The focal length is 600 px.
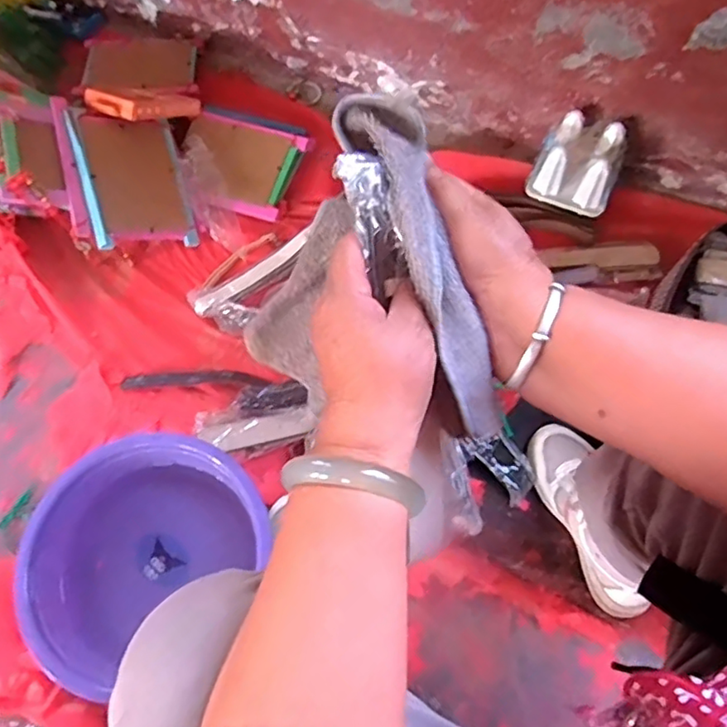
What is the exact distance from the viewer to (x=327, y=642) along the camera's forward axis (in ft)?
0.861

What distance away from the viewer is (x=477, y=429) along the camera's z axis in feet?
1.121

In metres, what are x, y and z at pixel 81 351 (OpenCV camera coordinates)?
(-0.433, -0.018, 0.917)

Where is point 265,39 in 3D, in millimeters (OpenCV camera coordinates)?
(-178, -589, 1085)

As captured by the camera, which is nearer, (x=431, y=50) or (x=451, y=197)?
(x=451, y=197)

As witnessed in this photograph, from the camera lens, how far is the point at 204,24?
111.7 centimetres

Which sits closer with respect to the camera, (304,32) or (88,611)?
(88,611)

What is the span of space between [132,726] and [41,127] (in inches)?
34.97

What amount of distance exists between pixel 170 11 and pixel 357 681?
48.86 inches

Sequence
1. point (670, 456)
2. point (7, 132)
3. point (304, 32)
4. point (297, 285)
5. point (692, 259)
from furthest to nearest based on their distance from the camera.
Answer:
point (304, 32) → point (7, 132) → point (692, 259) → point (297, 285) → point (670, 456)

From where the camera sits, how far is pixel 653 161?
3.110 ft

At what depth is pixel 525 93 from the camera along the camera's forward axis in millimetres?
943

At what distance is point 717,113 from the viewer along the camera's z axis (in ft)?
2.752

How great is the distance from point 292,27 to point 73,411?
733 millimetres

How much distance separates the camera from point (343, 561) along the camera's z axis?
27.5cm

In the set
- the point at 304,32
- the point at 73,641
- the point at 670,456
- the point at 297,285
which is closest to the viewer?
the point at 670,456

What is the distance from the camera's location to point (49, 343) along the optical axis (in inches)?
36.34

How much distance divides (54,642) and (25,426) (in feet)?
1.096

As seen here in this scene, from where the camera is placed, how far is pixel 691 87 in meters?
0.821

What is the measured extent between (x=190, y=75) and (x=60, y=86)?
0.270 metres

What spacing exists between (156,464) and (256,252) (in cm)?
37.6

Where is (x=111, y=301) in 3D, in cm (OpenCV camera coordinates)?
(-40.1, -9.8, 95.0)

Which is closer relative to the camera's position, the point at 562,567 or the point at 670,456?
the point at 670,456
